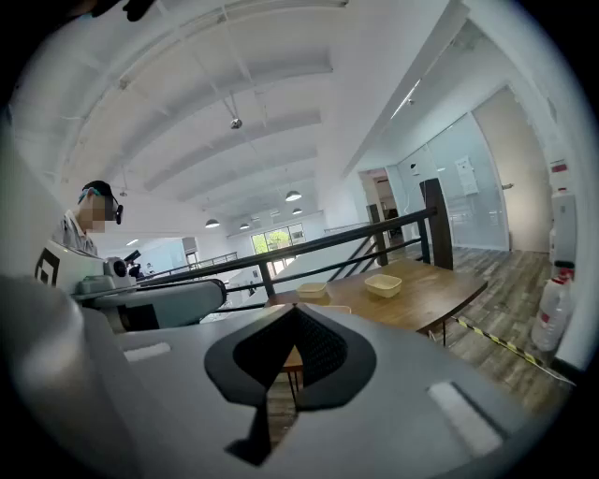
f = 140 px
depth of the spot at (x=281, y=219)
I need it in meters.
Answer: 5.57 m
need distance the spot at (x=379, y=246) to the spot at (x=269, y=221)
I need it in meters.
Answer: 4.27 m
Ranking the spot at (x=224, y=187) and the spot at (x=379, y=246) by distance from the camera, which comes out farther?
Answer: the spot at (x=224, y=187)
